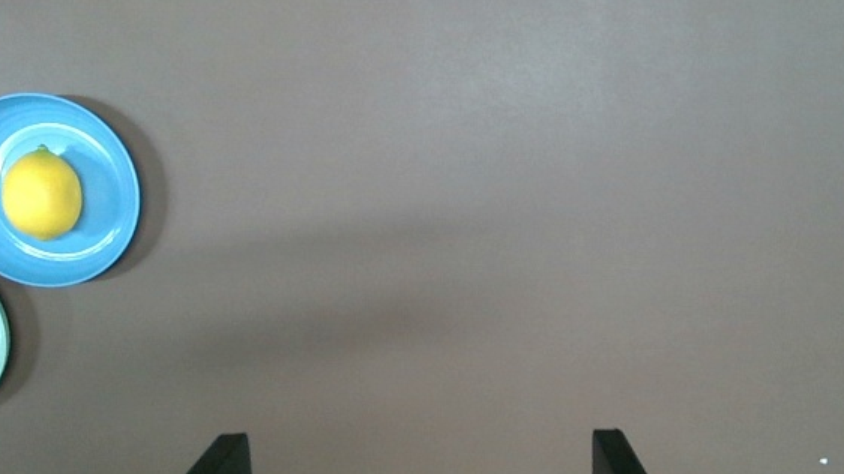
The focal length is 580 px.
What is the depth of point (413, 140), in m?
0.605
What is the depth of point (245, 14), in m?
0.583
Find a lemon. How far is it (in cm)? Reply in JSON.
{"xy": [42, 198], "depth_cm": 55.2}
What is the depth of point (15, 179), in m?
0.547
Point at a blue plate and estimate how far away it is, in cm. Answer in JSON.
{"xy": [15, 123], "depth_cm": 58.5}
